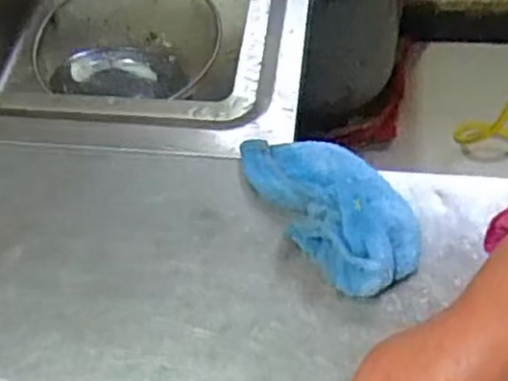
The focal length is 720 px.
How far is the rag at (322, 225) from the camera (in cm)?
62.6
